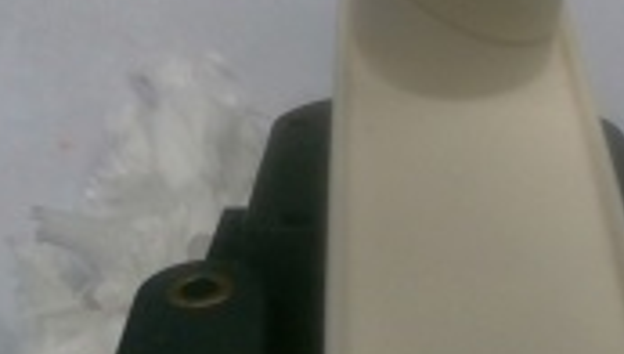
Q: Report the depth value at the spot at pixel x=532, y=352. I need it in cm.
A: 7.0 cm.
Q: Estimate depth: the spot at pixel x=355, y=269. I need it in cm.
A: 7.7 cm.
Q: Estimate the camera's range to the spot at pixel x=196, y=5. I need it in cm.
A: 23.8 cm.
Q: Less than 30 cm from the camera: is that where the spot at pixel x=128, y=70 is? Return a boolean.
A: True
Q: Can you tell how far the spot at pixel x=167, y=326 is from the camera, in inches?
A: 2.7 in.
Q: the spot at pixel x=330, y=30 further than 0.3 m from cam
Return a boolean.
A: False
